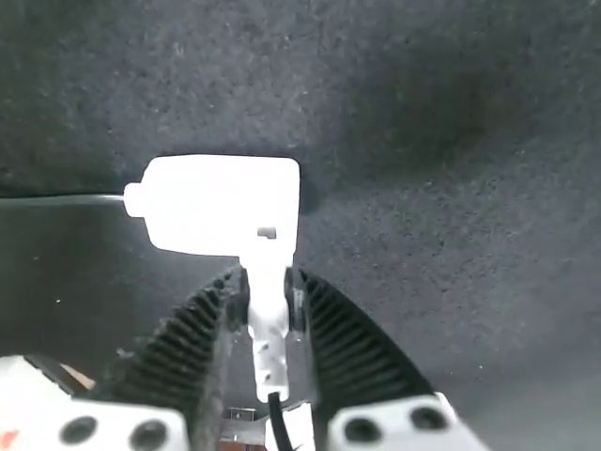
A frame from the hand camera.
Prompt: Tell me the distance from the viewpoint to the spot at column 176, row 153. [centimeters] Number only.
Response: 13.9

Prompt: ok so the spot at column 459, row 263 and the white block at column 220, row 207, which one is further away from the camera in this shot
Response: spot at column 459, row 263

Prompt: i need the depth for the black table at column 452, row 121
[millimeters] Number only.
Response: 132

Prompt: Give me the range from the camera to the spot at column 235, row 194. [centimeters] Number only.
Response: 13.4

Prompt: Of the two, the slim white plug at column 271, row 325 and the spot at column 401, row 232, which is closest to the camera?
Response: slim white plug at column 271, row 325

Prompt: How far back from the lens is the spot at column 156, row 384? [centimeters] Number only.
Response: 8.5

